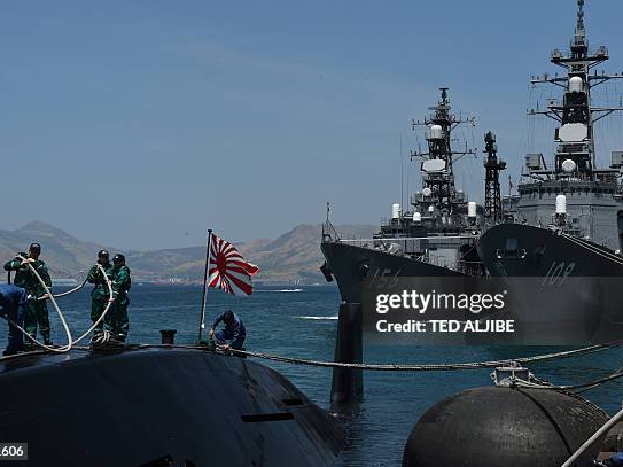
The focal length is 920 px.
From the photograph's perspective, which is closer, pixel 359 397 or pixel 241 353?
pixel 241 353

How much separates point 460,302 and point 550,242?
14.4 m

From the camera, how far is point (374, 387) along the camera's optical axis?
106ft

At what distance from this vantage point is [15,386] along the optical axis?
28.7 ft

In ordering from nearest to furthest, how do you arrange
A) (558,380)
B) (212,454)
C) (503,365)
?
(212,454) < (503,365) < (558,380)

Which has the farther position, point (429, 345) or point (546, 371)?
point (429, 345)

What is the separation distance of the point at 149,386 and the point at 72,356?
1043 mm

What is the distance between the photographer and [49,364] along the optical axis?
980 cm

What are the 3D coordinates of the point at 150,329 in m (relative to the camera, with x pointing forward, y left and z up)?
(68.35, 11.97, -7.18)

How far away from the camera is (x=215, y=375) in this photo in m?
12.9

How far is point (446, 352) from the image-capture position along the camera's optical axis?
174 feet

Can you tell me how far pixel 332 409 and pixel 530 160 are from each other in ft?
156

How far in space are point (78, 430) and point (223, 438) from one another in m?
2.77

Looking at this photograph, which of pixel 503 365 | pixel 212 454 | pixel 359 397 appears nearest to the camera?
pixel 212 454

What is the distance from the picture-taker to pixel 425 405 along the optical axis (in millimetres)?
28173

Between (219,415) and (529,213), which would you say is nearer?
(219,415)

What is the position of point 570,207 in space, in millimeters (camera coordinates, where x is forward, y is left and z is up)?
(63709, -17901, 1821)

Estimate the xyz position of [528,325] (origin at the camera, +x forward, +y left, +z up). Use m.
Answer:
(57.15, -13.44, -5.69)

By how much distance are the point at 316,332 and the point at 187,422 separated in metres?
61.1

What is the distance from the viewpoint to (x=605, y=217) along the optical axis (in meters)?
64.1

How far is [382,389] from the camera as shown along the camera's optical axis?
31.9m

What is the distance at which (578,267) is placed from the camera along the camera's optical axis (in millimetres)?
55528

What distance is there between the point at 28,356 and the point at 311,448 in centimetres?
545
